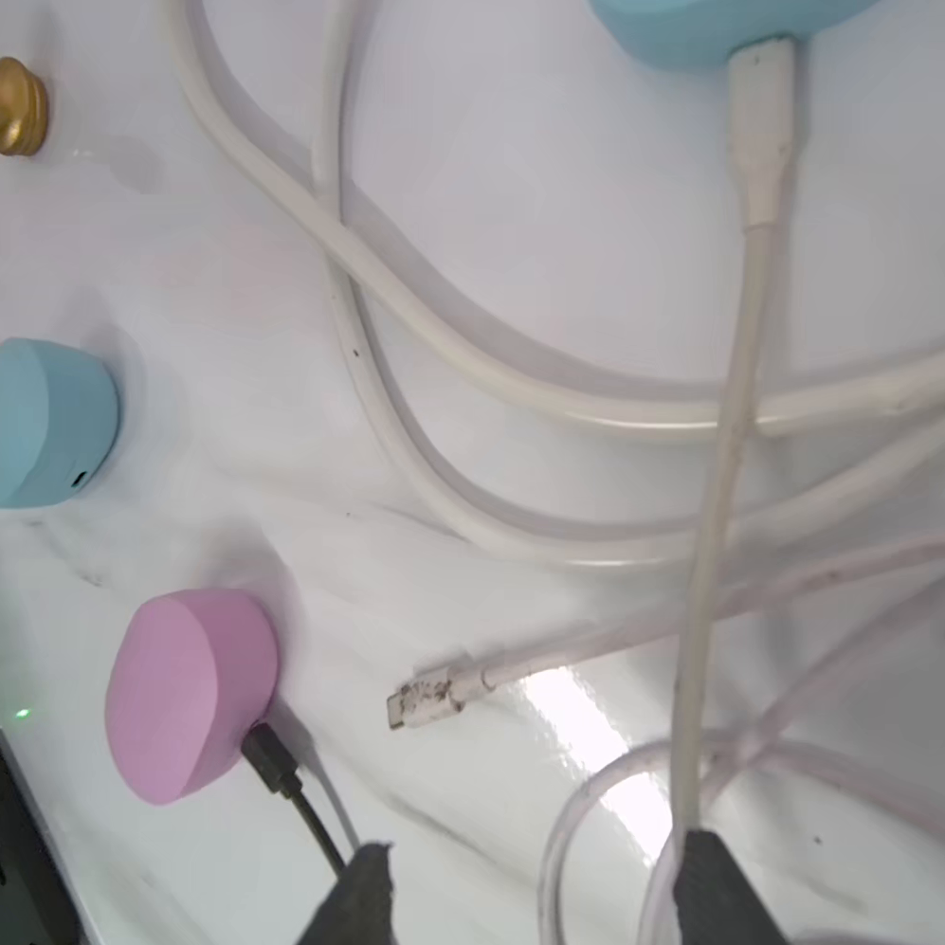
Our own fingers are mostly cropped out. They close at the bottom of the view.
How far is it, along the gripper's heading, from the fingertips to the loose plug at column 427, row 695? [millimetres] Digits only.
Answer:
59
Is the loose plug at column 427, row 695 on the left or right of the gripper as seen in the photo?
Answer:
left
